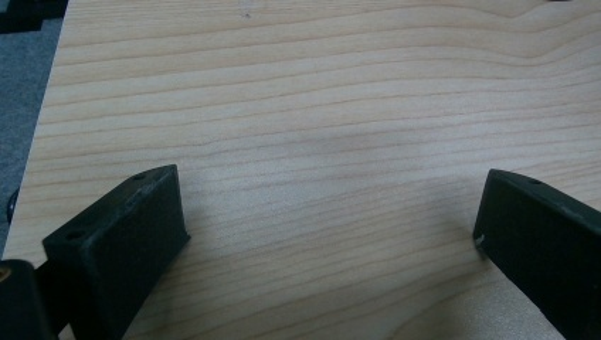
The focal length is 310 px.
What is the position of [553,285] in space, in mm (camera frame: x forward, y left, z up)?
(65, -54, -25)

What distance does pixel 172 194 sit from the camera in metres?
0.077

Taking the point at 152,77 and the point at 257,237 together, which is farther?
the point at 152,77

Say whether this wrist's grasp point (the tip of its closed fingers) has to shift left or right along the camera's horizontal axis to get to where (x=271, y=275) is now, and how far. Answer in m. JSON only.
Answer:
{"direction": "left", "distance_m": 0.019}

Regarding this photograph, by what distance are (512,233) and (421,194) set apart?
0.102ft

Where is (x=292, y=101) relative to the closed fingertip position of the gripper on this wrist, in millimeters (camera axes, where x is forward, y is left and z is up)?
(5, 13, 33)

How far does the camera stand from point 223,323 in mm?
85

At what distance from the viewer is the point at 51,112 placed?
11.4 centimetres

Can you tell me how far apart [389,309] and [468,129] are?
0.235ft

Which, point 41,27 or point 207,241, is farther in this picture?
point 41,27

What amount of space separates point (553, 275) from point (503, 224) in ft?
0.049

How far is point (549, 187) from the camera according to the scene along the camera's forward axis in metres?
0.071

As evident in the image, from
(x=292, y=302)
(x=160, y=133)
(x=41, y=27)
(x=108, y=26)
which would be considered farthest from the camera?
(x=41, y=27)

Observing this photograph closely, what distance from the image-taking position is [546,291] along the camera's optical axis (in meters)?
0.067

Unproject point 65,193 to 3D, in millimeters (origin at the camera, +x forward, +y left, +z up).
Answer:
(100, 77, -8)

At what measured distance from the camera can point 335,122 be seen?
114 mm

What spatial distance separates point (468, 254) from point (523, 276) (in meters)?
0.023

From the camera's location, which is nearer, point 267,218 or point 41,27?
point 267,218

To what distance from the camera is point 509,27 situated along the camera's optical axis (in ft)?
0.449

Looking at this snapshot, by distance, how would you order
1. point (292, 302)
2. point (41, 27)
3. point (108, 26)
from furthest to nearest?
1. point (41, 27)
2. point (108, 26)
3. point (292, 302)

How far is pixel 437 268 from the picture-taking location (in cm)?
9.3

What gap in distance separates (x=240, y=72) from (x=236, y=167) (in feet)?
0.139

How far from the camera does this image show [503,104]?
0.389ft

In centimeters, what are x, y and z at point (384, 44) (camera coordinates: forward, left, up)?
(13.1, -3.7, 5.4)

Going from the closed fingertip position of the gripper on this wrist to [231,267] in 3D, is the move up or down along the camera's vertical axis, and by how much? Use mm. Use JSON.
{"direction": "down", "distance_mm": 23}

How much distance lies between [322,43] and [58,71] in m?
0.108

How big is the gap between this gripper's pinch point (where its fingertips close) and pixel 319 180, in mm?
9
